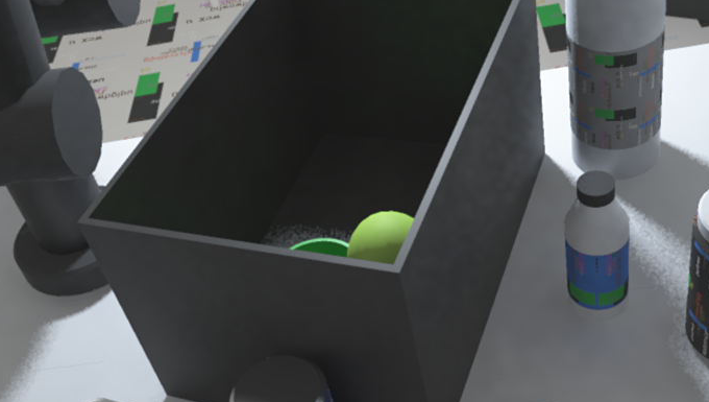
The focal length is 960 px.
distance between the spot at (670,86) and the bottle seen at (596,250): 35.5 centimetres
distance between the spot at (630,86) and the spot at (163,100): 180.8 centimetres
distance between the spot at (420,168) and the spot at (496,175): 20.3 centimetres
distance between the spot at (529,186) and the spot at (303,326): 34.6 centimetres
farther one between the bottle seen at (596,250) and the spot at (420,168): the spot at (420,168)
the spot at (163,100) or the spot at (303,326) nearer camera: the spot at (303,326)
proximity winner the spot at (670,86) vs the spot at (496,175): the spot at (496,175)
